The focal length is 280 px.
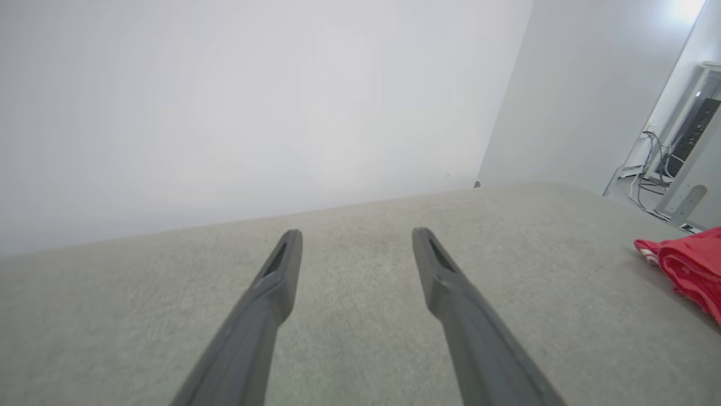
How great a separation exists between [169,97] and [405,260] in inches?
13.96

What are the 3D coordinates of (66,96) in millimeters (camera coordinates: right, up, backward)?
(-336, 111, -306)

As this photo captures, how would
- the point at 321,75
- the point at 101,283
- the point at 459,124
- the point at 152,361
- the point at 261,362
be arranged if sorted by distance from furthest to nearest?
the point at 459,124 → the point at 321,75 → the point at 101,283 → the point at 152,361 → the point at 261,362

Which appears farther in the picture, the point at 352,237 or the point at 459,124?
the point at 459,124

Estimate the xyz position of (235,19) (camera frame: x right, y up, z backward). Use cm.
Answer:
(-15.3, 21.6, -34.4)

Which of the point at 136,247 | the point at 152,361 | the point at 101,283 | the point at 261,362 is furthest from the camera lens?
the point at 136,247

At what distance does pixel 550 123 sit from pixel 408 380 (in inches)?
32.91

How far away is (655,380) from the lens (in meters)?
0.17

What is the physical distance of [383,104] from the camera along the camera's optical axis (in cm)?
50.1

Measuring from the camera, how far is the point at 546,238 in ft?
1.02

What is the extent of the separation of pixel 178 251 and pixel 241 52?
26.3 cm

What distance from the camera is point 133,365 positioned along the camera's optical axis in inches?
6.12

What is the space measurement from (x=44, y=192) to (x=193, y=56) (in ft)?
0.84

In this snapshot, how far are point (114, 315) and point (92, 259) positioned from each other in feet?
0.29

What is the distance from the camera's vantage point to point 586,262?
277 millimetres

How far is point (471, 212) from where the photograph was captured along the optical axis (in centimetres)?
35.3

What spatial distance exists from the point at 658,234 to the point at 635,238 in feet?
0.20

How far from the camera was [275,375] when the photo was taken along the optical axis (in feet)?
0.52

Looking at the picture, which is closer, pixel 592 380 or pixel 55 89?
pixel 592 380

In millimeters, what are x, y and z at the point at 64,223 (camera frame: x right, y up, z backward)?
(-395, -41, -358)

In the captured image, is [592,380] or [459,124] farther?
[459,124]

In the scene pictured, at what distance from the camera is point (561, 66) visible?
0.67 meters

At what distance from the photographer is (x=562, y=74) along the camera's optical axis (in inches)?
27.01
